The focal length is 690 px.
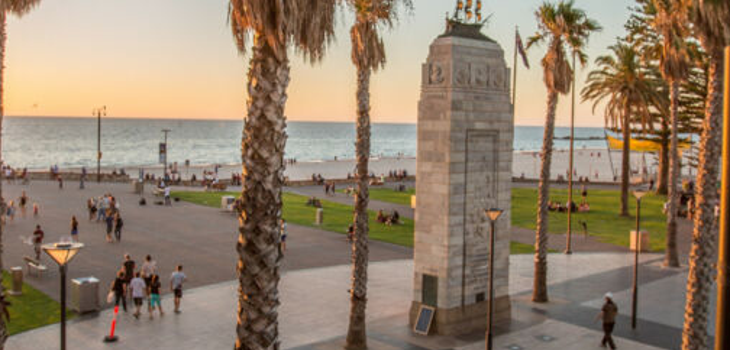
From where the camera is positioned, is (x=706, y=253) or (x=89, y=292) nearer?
(x=706, y=253)

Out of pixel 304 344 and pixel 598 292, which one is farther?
pixel 598 292

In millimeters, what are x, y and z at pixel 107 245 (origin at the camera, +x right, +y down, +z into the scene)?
(-11972, 3254, 32439)

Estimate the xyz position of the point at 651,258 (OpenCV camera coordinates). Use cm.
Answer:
(1314, 380, 3162)

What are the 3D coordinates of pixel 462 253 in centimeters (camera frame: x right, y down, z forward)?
(276, 221, 1944)

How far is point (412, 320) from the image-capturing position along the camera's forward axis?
19.8 metres

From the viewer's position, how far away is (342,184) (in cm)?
6524

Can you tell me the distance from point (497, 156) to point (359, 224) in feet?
16.4

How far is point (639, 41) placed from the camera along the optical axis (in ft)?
159

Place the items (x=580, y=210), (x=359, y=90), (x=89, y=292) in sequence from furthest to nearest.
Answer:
(x=580, y=210) > (x=89, y=292) > (x=359, y=90)

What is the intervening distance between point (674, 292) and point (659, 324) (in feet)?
15.2

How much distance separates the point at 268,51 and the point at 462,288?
1382 centimetres

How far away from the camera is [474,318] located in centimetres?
1989

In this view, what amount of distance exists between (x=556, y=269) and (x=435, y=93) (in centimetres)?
1299

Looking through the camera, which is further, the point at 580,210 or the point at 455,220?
the point at 580,210

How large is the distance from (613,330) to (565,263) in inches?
415

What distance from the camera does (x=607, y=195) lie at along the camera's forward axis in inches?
2314

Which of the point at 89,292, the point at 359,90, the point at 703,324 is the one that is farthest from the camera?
the point at 89,292

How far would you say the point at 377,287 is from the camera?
2539 centimetres

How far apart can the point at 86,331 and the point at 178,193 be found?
36398 mm

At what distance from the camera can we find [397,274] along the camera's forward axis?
2786 cm

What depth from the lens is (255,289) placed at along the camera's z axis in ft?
22.9

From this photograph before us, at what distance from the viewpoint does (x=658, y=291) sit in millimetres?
24810
